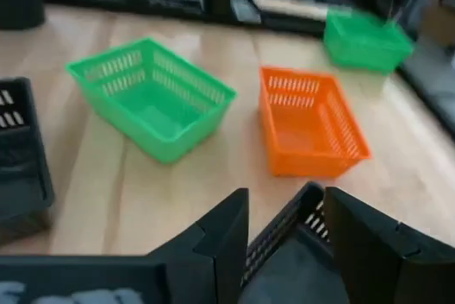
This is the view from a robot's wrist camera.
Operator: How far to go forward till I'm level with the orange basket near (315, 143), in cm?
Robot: That'd be 26.0 cm.
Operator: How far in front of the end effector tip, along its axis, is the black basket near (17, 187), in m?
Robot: Approx. 0.124 m.
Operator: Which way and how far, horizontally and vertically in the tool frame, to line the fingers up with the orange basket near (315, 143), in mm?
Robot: You'd move 66 mm to the right and 68 mm down.
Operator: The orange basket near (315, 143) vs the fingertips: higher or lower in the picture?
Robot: The orange basket near (315, 143) is higher in the picture.
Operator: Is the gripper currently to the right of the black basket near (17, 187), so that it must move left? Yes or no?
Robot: yes
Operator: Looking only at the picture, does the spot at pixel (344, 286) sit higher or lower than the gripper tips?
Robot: The spot at pixel (344, 286) is lower in the picture.
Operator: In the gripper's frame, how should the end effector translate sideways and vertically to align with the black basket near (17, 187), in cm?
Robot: The sideways and vertical offset from the gripper's axis to the black basket near (17, 187) is 22.7 cm to the left and 6.2 cm down.
